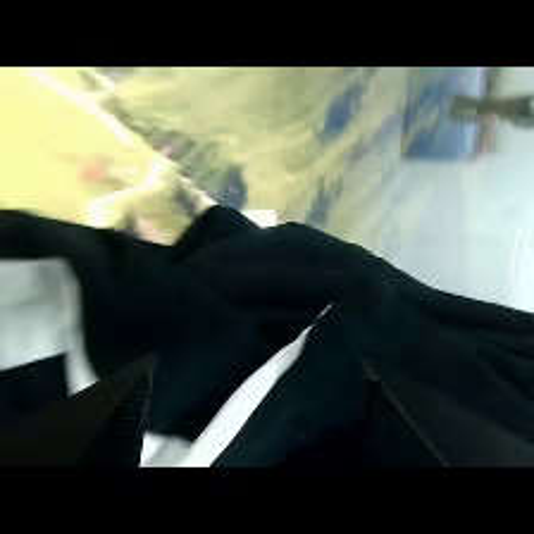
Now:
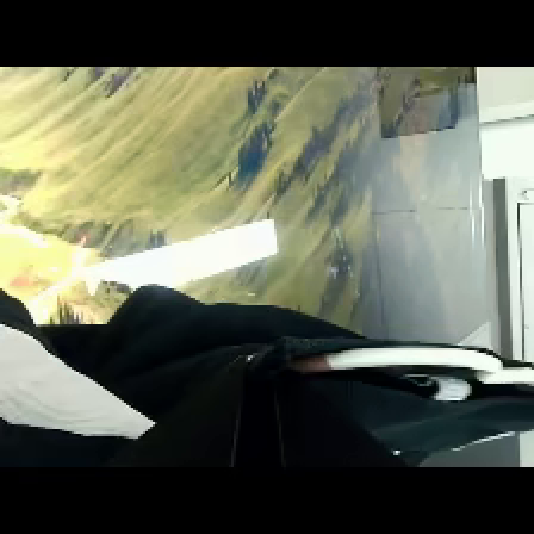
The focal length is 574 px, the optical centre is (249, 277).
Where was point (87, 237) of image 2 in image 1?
[171, 147]
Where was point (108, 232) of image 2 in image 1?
[192, 149]
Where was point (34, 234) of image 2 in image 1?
[121, 128]
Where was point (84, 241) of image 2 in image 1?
[168, 151]
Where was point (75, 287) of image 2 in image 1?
[144, 198]
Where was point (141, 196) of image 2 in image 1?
[231, 121]
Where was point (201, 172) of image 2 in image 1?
[291, 114]
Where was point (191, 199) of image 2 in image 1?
[276, 139]
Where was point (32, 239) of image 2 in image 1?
[117, 132]
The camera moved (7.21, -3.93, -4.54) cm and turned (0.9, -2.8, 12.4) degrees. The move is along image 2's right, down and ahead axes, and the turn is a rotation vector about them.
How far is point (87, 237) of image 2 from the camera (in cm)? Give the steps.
Match in image 1: (171, 147)
Lens distortion: small
With the camera's turn undone = (171, 147) rotated by (-0.9, 2.8, -12.4) degrees = (175, 174)
Disparity in x = 175 - 87 = 88 px
Pixels from centre = 175 - 249 = -74 px
Depth = (focal length · move right - pixels from centre · move ahead) / disparity = (574 · 7.21 - (-74) · (-4.54)) / 88 = (4138.54 - 335.96) / 88 = 3802.58 / 88 = 43.2 cm
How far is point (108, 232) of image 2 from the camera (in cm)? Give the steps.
Match in image 1: (192, 149)
Lens distortion: small
With the camera's turn undone = (192, 149) rotated by (-0.9, 2.8, -12.4) degrees = (195, 171)
Disparity in x = 195 - 108 = 87 px
Pixels from centre = 195 - 249 = -54 px
Depth = (focal length · move right - pixels from centre · move ahead) / disparity = (574 · 7.21 - (-54) · (-4.54)) / 87 = (4138.54 - 245.16) / 87 = 3893.38 / 87 = 44.8 cm
